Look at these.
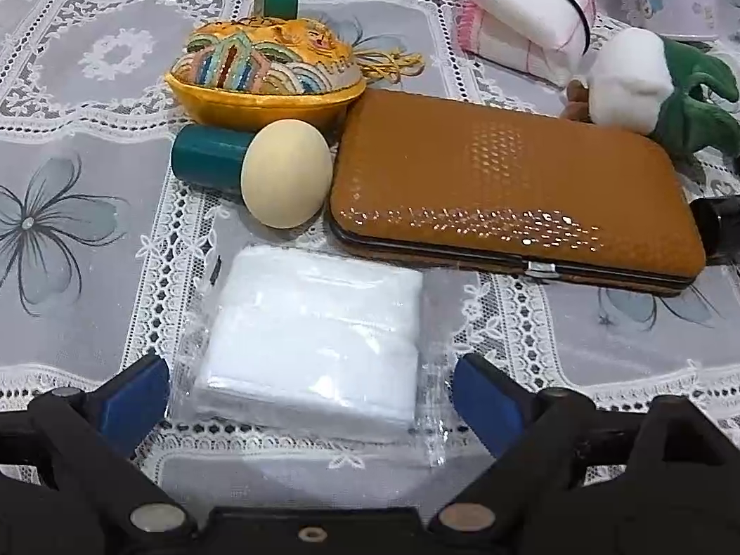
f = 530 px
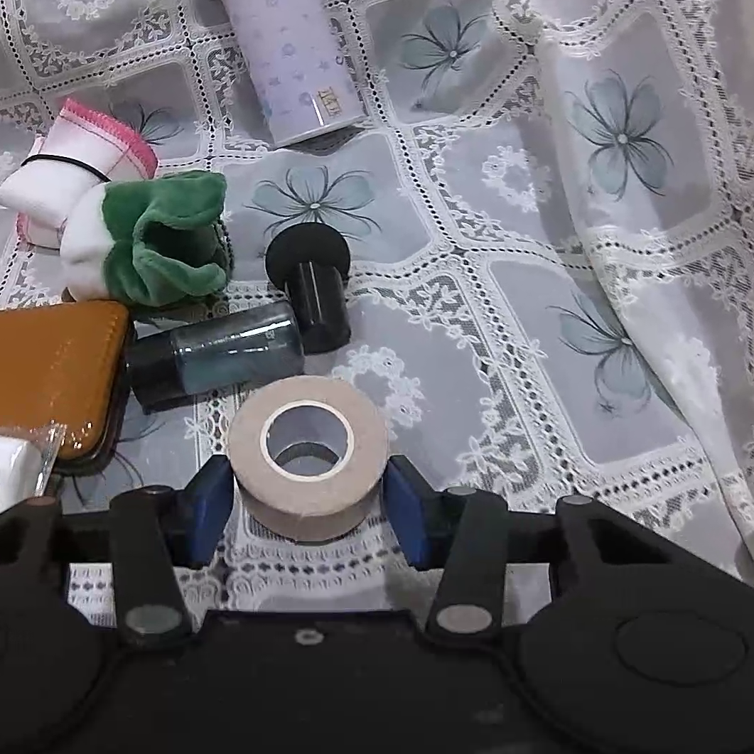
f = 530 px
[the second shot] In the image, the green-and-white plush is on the left.
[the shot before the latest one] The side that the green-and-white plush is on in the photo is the right.
